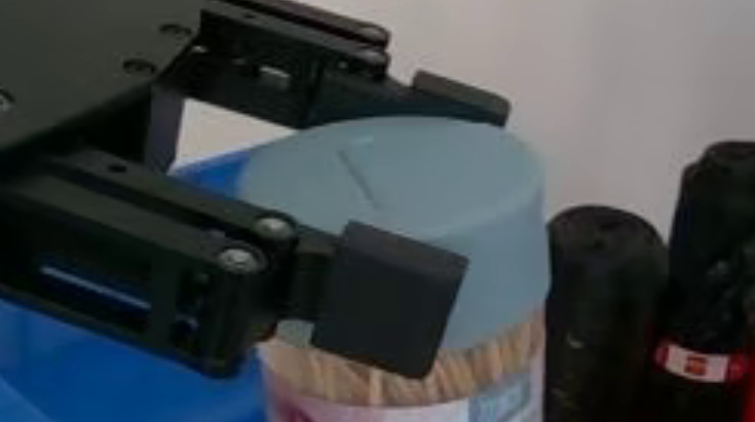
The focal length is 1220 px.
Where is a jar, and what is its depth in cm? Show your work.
Pixel: (408, 401)
Edge pixels: (270, 399), (543, 365)
Size in the image = sqrt((543 - 270)^2 + (399 - 365)^2) = 275 px
True size: about 4.4 cm
Depth = focal length * true size / size in the image = 1220 * 4.4 / 275 = 19.5 cm
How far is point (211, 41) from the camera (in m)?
0.221
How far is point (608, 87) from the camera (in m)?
0.622
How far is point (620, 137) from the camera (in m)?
0.626
